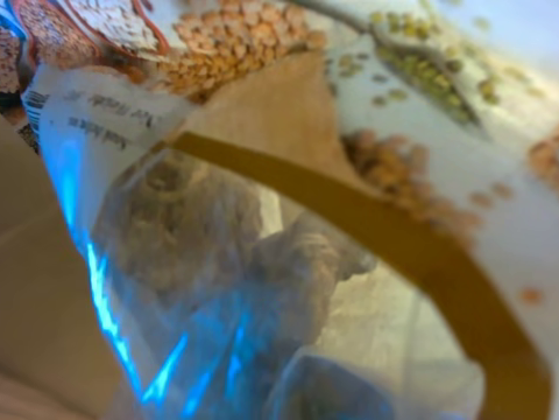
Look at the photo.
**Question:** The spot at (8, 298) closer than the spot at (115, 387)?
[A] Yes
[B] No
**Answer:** [A]

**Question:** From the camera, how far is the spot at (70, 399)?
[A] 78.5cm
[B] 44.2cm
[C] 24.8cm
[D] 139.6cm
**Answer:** [C]

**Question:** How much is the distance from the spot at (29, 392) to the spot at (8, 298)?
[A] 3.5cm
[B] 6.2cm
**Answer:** [B]

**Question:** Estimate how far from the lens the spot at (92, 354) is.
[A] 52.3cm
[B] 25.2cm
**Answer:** [B]

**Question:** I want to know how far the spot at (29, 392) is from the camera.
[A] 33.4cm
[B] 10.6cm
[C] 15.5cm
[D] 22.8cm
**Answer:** [D]

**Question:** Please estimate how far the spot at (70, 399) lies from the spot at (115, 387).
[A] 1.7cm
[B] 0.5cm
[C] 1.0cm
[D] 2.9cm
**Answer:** [D]

